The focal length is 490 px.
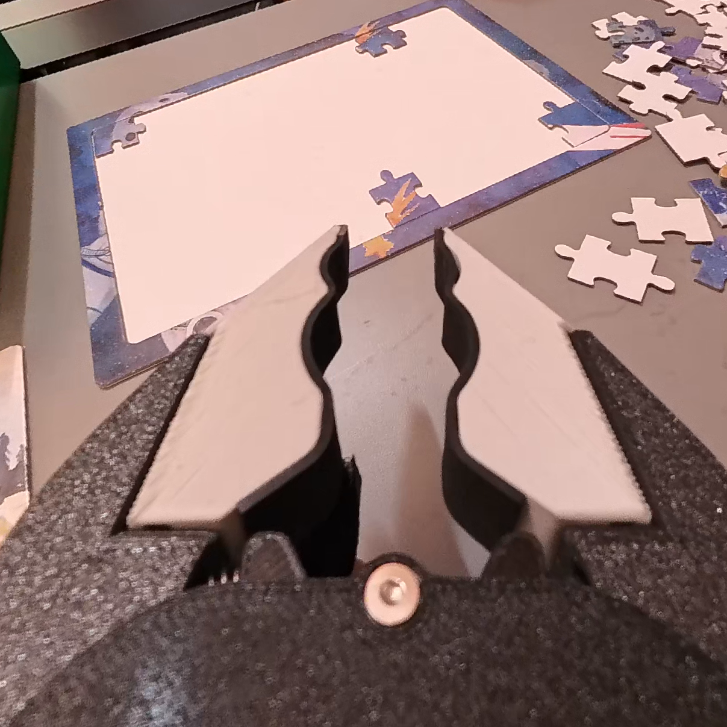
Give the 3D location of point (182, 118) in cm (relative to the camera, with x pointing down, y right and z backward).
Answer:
(-16.6, -11.9, -30.8)

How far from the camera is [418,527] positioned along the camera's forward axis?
0.174 meters

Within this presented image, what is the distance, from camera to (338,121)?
28.1 centimetres

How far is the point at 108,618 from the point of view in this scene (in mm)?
61

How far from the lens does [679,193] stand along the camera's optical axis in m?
0.215

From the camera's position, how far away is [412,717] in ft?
0.161

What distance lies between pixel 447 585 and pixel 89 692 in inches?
1.37

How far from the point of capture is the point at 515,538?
6.3 cm

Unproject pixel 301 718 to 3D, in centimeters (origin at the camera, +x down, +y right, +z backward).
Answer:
(3.0, -0.5, -5.0)

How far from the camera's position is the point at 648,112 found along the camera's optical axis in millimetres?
242

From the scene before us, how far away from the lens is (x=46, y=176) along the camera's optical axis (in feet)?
0.986

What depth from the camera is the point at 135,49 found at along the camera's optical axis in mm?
362

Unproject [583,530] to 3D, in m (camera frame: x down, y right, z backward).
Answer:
(0.020, 0.029, -0.065)
